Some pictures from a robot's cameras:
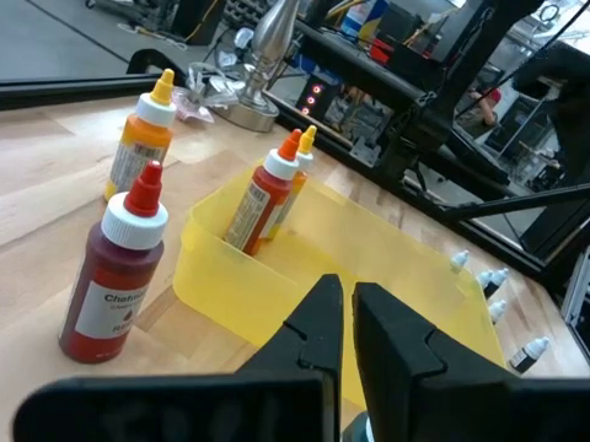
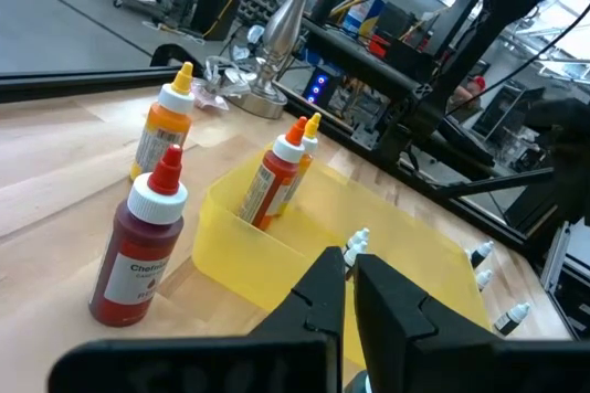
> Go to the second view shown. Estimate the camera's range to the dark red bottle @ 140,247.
Roughly 193 mm from the viewpoint.
